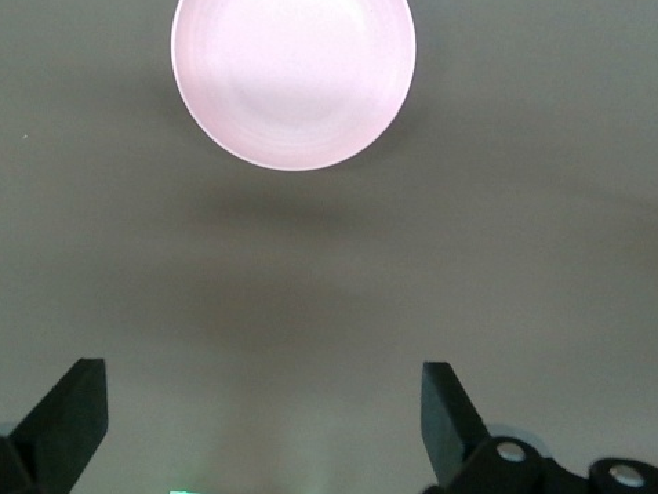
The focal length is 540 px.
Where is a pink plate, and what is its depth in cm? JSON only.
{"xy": [293, 29], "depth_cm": 44.5}
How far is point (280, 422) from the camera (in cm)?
57.6
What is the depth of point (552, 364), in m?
0.55
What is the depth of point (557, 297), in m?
0.52
